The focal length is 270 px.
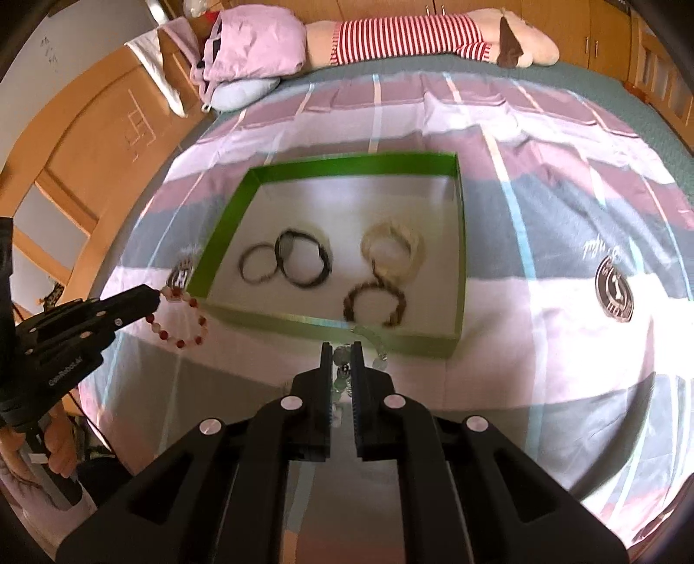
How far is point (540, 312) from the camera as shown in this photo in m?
0.218

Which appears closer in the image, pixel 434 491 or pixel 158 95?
pixel 434 491

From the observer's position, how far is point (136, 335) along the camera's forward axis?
0.353 m

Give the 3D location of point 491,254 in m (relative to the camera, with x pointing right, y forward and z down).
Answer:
(0.166, 0.264, -0.033)

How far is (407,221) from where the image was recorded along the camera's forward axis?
0.312 meters

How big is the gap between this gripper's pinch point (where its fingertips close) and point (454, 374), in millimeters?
144

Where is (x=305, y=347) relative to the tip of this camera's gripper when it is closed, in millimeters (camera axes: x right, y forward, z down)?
(-40, 142, 31)

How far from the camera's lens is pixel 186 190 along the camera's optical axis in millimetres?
523

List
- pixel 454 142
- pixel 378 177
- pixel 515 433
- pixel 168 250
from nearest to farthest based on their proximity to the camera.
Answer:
pixel 515 433 < pixel 378 177 < pixel 454 142 < pixel 168 250

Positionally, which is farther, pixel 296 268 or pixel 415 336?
pixel 296 268

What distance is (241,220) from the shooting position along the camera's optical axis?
33.9cm

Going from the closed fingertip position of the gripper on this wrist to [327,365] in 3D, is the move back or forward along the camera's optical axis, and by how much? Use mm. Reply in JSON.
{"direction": "back", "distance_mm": 28}

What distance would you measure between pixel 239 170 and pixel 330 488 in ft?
1.798

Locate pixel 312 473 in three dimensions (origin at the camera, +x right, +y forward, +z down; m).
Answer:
(-0.029, 0.208, 0.182)

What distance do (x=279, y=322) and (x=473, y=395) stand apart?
0.188 m

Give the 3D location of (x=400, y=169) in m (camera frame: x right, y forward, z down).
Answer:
(0.068, 0.291, -0.134)

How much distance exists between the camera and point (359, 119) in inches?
18.36

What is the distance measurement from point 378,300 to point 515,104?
539mm

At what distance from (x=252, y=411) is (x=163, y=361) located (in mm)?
177

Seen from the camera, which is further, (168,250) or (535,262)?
(168,250)

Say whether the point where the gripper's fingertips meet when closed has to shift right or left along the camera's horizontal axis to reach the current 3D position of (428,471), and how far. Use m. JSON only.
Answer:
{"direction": "right", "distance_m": 0.019}

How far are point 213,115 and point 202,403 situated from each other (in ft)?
3.157

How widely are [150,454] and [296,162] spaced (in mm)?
459

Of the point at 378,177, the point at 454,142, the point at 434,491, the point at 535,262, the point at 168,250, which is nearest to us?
the point at 434,491

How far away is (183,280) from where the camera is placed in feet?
1.234

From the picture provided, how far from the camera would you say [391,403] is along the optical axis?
7.5cm

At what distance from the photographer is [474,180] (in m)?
0.317
